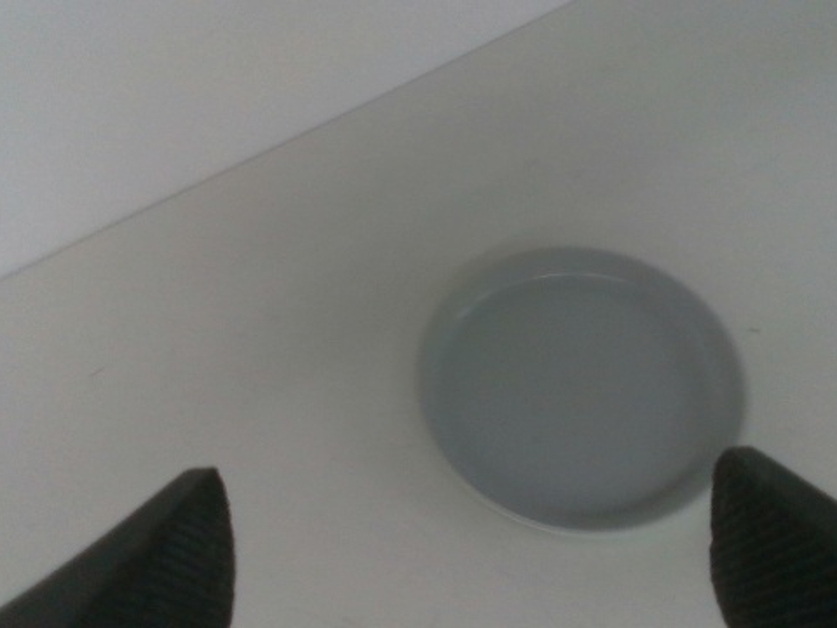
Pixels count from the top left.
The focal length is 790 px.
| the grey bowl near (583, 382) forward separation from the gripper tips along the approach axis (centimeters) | 35.1 |
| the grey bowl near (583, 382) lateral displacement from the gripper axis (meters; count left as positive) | -0.079 |
